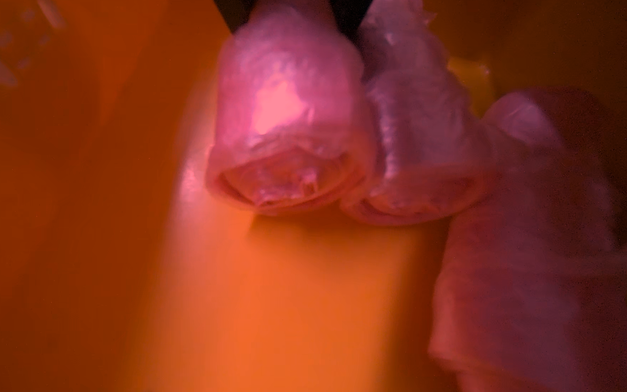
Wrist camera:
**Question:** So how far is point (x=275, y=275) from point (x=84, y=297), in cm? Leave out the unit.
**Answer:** 5.8

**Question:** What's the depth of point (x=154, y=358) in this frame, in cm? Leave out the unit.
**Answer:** 6.7

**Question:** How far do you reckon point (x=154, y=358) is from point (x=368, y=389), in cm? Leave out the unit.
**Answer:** 6.4

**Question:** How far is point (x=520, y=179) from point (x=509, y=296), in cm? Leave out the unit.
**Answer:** 3.4

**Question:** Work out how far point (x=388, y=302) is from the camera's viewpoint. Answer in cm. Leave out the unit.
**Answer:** 8.8

